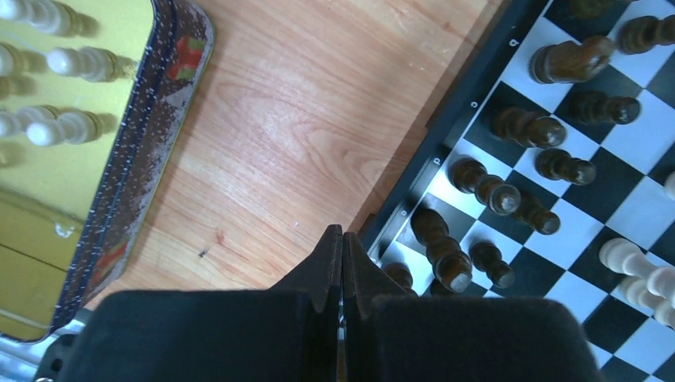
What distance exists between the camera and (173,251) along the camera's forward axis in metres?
0.203

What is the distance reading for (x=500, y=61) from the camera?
0.159 m

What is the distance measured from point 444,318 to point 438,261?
0.419 feet

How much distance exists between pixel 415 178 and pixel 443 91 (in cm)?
4.8

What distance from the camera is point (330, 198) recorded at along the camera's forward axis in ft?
0.639

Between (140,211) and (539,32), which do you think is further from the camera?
(140,211)

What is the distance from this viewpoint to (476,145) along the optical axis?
0.170 metres

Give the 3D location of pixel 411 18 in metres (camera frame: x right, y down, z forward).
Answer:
(0.034, -0.086, 0.168)

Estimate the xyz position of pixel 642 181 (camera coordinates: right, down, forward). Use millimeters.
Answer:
(155, -7, 176)

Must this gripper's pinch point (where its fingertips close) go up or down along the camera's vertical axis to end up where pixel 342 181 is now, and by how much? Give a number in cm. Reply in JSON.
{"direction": "up", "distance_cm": 2.6}

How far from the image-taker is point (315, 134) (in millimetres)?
184

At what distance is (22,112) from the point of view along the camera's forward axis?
159 millimetres

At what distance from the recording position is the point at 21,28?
165mm

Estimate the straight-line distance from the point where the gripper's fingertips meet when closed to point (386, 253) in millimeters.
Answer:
48

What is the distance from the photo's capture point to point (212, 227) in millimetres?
199

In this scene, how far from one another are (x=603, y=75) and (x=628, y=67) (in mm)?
12

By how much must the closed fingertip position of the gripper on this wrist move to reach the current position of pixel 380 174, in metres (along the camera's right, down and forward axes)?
(0.021, -0.030, 0.042)

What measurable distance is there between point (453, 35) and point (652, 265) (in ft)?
0.519

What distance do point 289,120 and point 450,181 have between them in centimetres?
9.0

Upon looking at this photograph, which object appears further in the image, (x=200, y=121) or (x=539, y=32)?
(x=200, y=121)

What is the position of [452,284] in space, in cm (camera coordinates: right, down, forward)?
(4.7, 3.9, 14.8)

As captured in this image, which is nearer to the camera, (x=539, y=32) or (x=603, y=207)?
(x=539, y=32)

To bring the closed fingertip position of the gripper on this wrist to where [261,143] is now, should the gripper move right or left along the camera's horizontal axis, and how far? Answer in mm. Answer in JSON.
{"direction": "left", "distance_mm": 43}

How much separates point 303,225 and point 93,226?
0.100 m

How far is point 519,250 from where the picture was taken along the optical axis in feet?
0.613
